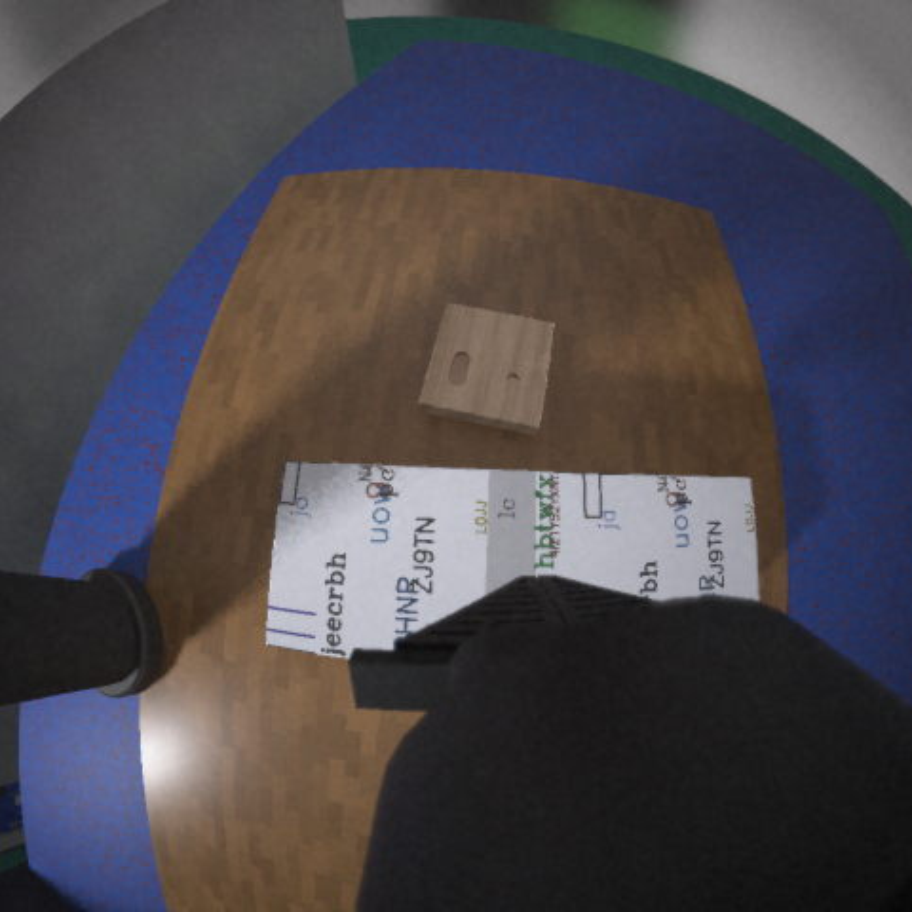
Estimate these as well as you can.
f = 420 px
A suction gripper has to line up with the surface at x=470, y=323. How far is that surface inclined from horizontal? 0°.
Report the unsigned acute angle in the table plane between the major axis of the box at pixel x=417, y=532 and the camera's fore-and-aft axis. 86°.
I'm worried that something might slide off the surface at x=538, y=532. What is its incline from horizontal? 0°.
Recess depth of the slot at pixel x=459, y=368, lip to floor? 0.5 centimeters.
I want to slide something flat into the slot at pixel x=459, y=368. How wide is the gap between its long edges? 1.0 centimeters.
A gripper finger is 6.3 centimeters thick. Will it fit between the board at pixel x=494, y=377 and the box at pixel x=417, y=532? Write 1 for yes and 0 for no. 0
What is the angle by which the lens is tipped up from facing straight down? 17°.
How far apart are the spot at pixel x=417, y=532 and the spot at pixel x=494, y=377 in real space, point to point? 11.9 centimeters.
